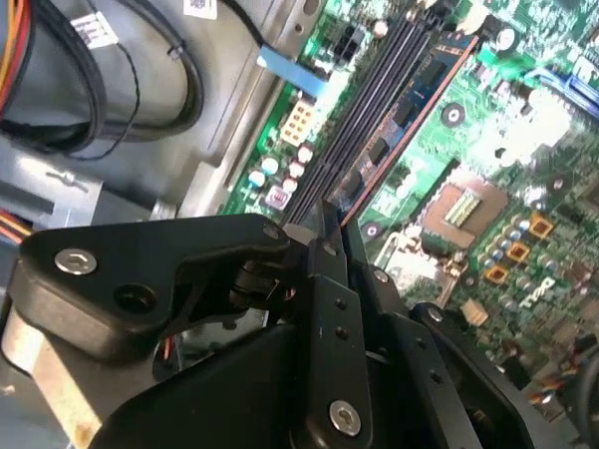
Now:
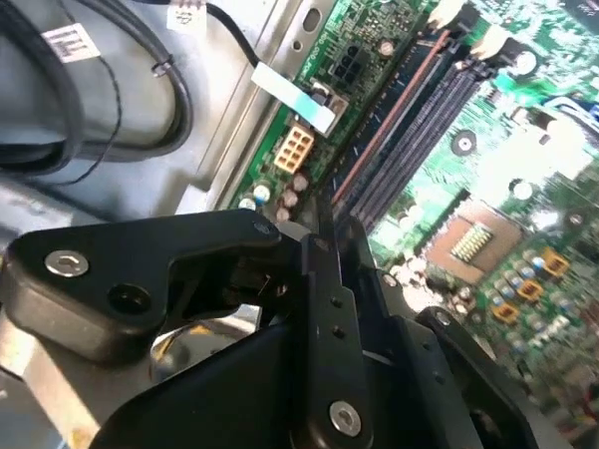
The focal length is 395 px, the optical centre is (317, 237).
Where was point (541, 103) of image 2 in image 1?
[522, 75]
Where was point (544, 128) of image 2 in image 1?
[526, 99]
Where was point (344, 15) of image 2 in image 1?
[340, 0]
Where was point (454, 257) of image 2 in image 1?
[447, 223]
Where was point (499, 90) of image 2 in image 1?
[483, 65]
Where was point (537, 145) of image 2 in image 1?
[520, 115]
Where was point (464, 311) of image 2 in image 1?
[458, 274]
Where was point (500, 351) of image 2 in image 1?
[493, 312]
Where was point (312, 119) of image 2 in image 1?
[314, 95]
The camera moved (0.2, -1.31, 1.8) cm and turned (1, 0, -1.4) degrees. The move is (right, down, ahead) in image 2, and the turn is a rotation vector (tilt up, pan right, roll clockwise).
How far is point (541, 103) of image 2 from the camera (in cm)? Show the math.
In image 1: (522, 75)
Lens distortion: small
Without the rotation = (522, 75) rotated by (-1, 0, 1.4) degrees = (524, 88)
Disparity in x = 524 - 541 = -17 px
Pixels from centre = 524 - 317 = 207 px
Depth = (focal length * move right - pixels from centre * move ahead) / disparity = (395 * 0.2 - 207 * 1.8) / (-17) = (79 - 372.6) / (-17) = -293.6 / (-17) = 17.3 cm
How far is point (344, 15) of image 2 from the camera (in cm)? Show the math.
In image 1: (340, 0)
Lens distortion: small
Without the rotation = (340, 0) rotated by (-1, 0, 1.4) degrees = (345, 10)
Disparity in y = 10 - 15 = -5 px, too small to triangulate
Depth by eye ~ 15.5 cm
